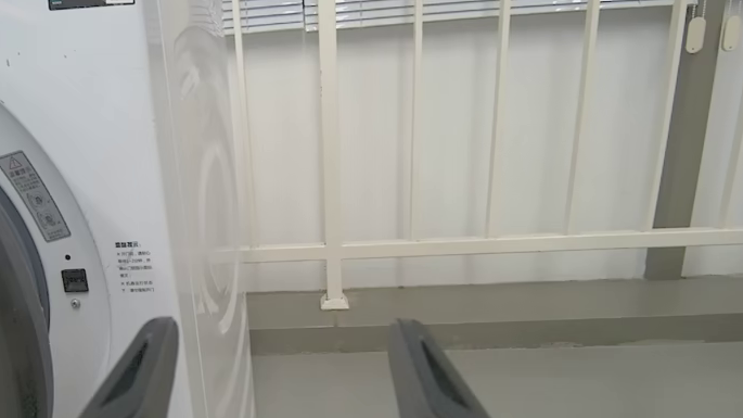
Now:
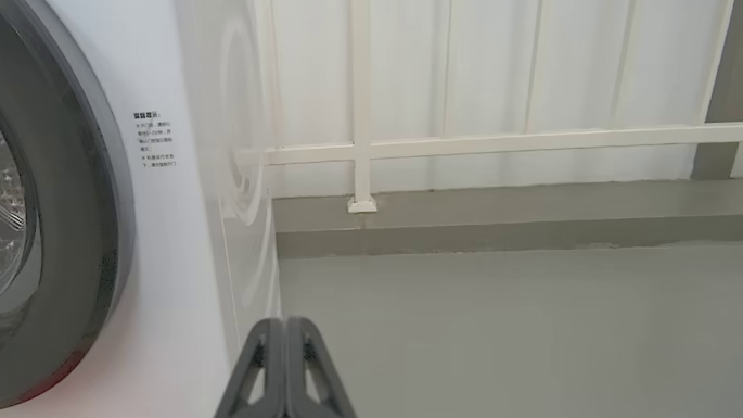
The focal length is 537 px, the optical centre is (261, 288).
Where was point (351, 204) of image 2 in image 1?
[324, 301]
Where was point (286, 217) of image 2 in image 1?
[260, 314]
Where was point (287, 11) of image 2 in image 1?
[262, 122]
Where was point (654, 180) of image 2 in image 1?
[610, 280]
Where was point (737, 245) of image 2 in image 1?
[693, 344]
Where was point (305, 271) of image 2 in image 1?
[279, 369]
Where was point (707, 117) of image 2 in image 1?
[654, 224]
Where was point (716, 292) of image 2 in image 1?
[678, 392]
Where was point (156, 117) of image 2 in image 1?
[136, 247]
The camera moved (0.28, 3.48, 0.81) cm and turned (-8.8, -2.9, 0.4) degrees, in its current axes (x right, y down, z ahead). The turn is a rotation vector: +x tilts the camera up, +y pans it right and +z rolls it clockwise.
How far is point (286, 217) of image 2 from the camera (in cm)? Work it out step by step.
Same point in image 1: (260, 314)
Lens distortion: small
Corrected for the turn = (260, 314) rotated by (8.8, 2.9, -0.4) degrees = (287, 231)
Shift in y = 231 − 217 = 14 px
Pixels from centre = 231 − 288 = -57 px
Depth = (focal length × move down − pixels from centre × move ahead) ÷ shift = (537 × 3.48 − (-57) × 0.81) ÷ 14 = (1868.76 − (-46.17)) ÷ 14 = 1914.93 ÷ 14 = 136.8 cm
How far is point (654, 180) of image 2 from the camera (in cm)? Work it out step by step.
Same point in image 1: (610, 280)
Lens distortion: too large to triangulate
Depth ≈ 137.6 cm
